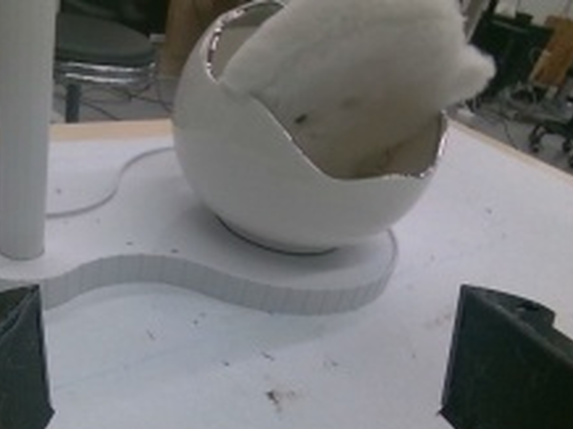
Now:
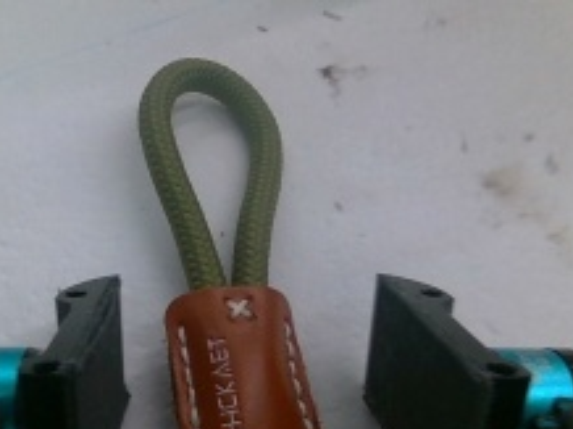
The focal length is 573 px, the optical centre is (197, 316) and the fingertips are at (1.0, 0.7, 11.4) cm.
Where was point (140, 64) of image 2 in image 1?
[147, 384]
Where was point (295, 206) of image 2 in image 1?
out of view
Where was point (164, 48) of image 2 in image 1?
[162, 374]
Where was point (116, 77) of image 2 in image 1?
[133, 393]
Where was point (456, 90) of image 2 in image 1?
[350, 409]
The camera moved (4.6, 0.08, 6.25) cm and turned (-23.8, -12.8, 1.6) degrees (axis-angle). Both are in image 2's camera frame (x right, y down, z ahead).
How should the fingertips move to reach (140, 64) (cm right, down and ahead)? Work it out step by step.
In image 1: (147, 384)
Lens distortion: small
Without the rotation = (147, 384) rotated by (23.8, 12.8, -1.6) degrees = (277, 139)
Shift in x = 277 - 140 = 137 px
Pixels from centre = 277 - 197 = 80 px
Depth = (focal length * move right - pixels from centre * move ahead) / shift = (573 * 4.6 - 80 * 6.25) / 137 = (2635.8 - 500) / 137 = 2135.8 / 137 = 15.6 cm
Right of the camera = (x - centre x) * depth / focal length = (140 - 197) * 15.6 / 573 = -1.6 cm
Down from the camera = (y - centre y) * depth / focal length = (64 - 316) * 15.6 / 573 = -6.9 cm
Offset = (right, down, depth) - fingertips = (-1.6, -6.9, 15.6) - (1.0, 0.7, 11.4) = (-2.6, -7.6, 4.2) cm
Would the fingertips close on that exact spot? no
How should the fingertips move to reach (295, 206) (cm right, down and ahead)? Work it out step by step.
In image 1: out of view, so can't triangulate
Depth ~ 13.0 cm
Right of the camera = (x - centre x) * depth / focal length = (295 - 197) * 13.0 / 573 = 2.2 cm
Down from the camera = (y - centre y) * depth / focal length = (206 - 316) * 13.0 / 573 = -2.5 cm
Offset = (right, down, depth) - fingertips = (2.2, -2.5, 13.0) - (1.0, 0.7, 11.4) = (1.2, -3.2, 1.6) cm
Would the fingertips close on that exact spot? no
